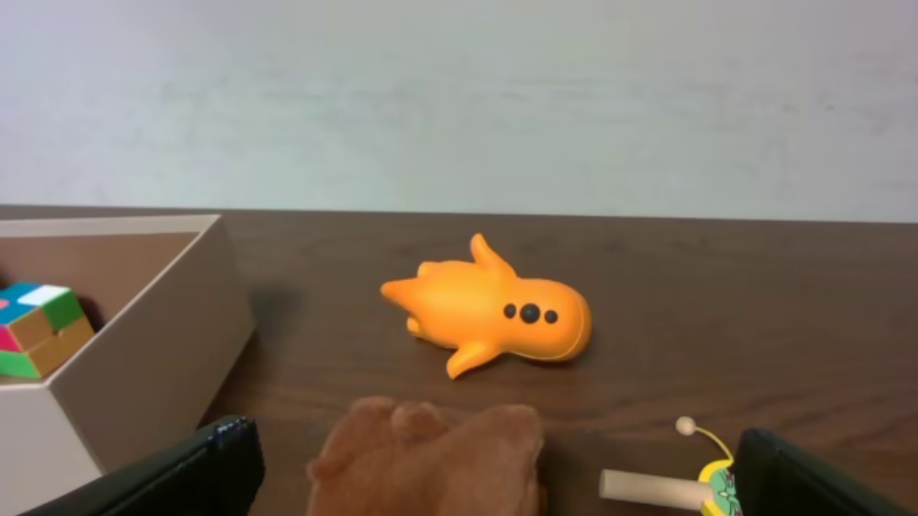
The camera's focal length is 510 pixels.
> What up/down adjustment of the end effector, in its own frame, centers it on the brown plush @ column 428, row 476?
9.0 cm down.
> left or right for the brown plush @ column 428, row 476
Left.
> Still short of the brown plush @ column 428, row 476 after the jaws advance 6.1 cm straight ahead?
Yes.
